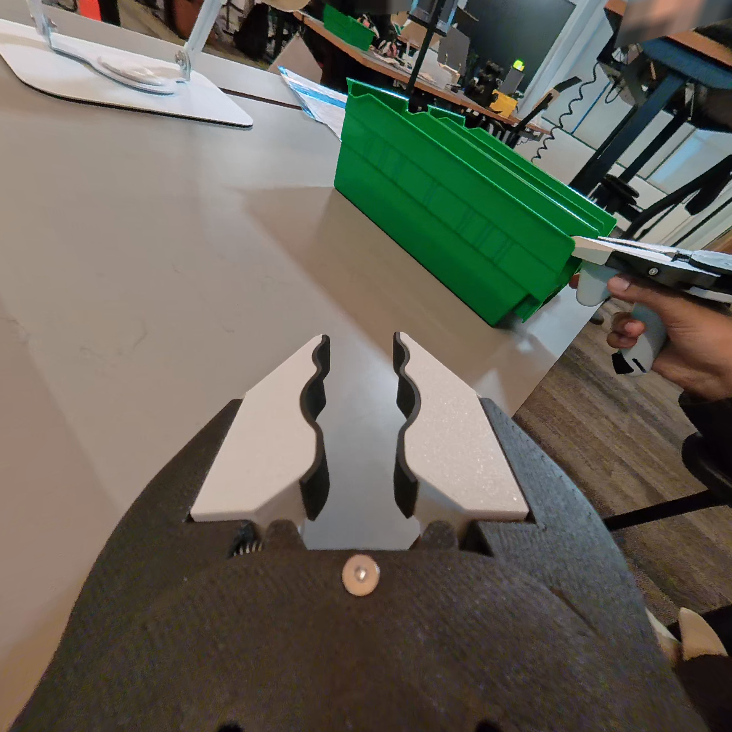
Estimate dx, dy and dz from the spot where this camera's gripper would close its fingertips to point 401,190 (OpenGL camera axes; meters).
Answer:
(0.037, 0.171, -0.171)

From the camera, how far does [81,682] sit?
42 millimetres

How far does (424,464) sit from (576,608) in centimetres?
3.5

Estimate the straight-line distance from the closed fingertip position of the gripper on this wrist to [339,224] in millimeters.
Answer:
232

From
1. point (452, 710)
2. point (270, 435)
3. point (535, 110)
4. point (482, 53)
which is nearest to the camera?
point (452, 710)

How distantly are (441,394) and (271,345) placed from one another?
134 millimetres

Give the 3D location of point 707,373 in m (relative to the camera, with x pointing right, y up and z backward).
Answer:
(0.302, -0.007, -0.272)

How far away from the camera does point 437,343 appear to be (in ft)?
0.875

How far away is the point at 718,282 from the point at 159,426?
0.389 meters

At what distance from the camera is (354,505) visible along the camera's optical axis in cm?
15.5

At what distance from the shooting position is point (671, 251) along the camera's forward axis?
277mm

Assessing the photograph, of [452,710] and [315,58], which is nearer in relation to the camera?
[452,710]

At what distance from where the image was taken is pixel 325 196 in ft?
1.194

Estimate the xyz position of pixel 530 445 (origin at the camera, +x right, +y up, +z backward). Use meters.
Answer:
(0.042, -0.020, -0.079)

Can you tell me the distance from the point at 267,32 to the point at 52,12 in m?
4.590

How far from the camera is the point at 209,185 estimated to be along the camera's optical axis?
0.284 m

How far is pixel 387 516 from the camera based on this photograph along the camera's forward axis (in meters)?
0.158

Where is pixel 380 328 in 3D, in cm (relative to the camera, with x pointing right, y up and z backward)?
(1.2, 3.1, -25.0)

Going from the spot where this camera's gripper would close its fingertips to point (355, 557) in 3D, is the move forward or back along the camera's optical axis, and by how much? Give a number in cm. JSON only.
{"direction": "back", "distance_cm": 10.0}

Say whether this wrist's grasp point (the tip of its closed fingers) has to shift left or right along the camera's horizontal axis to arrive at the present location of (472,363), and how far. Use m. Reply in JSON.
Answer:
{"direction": "right", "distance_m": 0.092}

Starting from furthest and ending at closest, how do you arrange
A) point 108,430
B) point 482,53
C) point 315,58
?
point 482,53 > point 315,58 > point 108,430

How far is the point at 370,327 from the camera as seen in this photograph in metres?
0.246

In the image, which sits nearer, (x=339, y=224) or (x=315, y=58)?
(x=339, y=224)

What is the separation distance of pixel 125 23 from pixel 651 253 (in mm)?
4393

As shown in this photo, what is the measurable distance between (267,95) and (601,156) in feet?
5.108

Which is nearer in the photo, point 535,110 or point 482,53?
point 535,110

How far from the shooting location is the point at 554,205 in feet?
1.207
